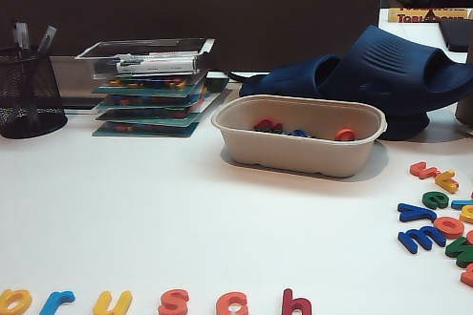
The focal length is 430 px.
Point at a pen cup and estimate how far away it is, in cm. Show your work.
Pixel: (19, 80)
Edge pixels: (9, 48), (34, 136)
Size in the image = sqrt((34 - 9)^2 + (136 - 48)^2) = 91 px
Real size: about 12.5 cm
Depth = focal length * real size / size in the image = 430 * 12.5 / 91 = 59.1 cm
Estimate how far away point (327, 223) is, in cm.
38.8
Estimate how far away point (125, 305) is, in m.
0.303
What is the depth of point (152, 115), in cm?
57.9
